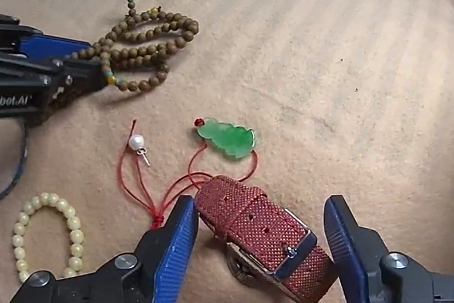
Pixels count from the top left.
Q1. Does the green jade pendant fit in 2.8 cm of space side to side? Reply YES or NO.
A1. YES

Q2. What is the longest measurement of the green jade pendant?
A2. Approx. 3.2 cm

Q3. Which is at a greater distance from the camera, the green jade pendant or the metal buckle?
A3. The green jade pendant

